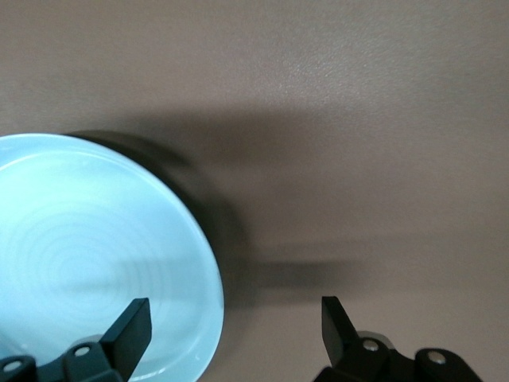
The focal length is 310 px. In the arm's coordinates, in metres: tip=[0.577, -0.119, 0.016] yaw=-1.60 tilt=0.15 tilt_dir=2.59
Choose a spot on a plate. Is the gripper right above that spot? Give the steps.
Plate: pixel (98, 236)
Going straight down, the gripper lands at: (241, 279)
Error right in the picture ≈ -0.086 m
Error up in the picture ≈ 0.028 m
Picture right, in the arm's axes = (cos(yaw), sin(yaw)) = (cos(-1.60), sin(-1.60)) = (-0.029, -1.000)
Picture up, in the arm's axes = (-sin(yaw), cos(yaw)) = (1.000, -0.029)
Move = error right × picture right + error up × picture up = -0.086 × (-0.029, -1.000) + 0.028 × (1.000, -0.029) = (0.030, 0.085) m
New position = tip + move = (0.577, -0.119) + (0.030, 0.085) = (0.607, -0.034) m
Distance to move = √(0.030² + 0.085²) = 0.090 m
Lined up (within 0.02 m)? 0.090 ≥ 0.02, so no
